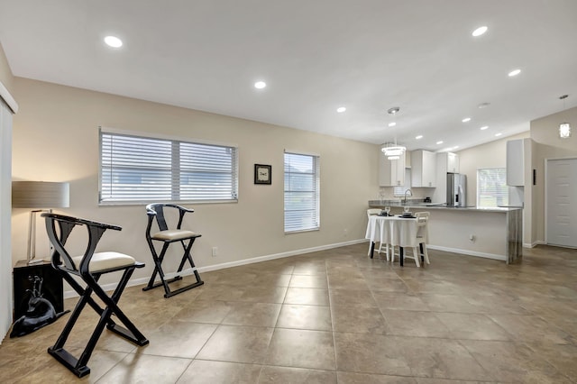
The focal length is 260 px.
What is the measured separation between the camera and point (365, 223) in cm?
662

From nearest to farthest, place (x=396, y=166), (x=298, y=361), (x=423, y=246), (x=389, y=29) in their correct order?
(x=298, y=361) < (x=389, y=29) < (x=423, y=246) < (x=396, y=166)

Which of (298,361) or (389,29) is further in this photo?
(389,29)

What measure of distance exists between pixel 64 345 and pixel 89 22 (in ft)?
8.65

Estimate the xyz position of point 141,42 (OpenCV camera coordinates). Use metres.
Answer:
(-1.37, -1.39, 2.43)

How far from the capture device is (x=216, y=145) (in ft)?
13.8

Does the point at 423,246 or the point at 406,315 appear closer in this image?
the point at 406,315

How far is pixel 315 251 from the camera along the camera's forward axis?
5.54 meters

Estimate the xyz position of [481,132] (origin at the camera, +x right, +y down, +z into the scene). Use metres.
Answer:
(5.12, -1.56, 6.88)

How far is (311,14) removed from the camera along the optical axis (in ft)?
7.47

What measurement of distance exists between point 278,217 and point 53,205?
320cm

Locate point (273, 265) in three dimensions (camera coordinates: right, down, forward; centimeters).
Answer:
(-25, 126, 445)

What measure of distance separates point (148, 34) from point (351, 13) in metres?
1.82

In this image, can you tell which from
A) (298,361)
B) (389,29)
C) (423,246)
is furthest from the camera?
(423,246)

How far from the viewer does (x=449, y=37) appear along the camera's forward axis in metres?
2.83

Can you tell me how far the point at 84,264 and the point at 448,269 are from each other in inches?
189

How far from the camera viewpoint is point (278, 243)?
496 centimetres

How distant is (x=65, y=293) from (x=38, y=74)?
2459 mm

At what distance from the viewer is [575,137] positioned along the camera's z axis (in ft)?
19.3

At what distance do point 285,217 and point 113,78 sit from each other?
3421mm

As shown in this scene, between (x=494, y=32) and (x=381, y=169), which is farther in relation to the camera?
(x=381, y=169)

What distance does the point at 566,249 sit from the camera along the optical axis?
5.84 m

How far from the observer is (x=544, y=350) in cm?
204
